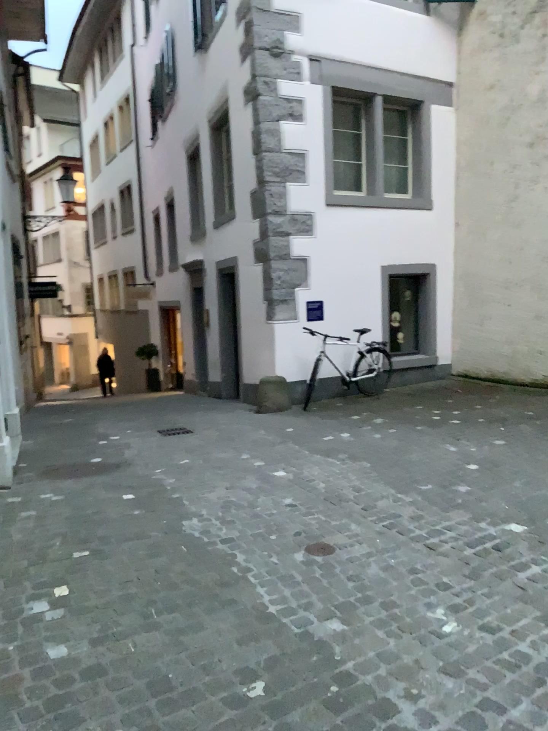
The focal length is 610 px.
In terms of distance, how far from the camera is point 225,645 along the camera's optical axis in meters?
2.42

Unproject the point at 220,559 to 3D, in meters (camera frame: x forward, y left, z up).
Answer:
(3.27, 0.29, -1.09)

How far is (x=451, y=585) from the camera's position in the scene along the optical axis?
2.89 metres

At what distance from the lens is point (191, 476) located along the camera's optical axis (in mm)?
4988

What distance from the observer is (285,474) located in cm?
496

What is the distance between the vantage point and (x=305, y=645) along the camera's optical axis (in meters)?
2.41

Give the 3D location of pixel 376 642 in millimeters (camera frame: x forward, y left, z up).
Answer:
(2424, -414, -1134)

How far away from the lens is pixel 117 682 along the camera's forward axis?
2199 millimetres

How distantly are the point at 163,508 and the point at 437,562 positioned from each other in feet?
6.25

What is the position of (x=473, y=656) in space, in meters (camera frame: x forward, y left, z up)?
(2.32, -0.76, -1.14)

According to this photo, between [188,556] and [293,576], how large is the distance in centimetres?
63

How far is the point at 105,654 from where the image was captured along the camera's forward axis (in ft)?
7.80

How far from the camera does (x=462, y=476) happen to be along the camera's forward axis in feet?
14.9

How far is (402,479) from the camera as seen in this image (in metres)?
4.61

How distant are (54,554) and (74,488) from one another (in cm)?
140
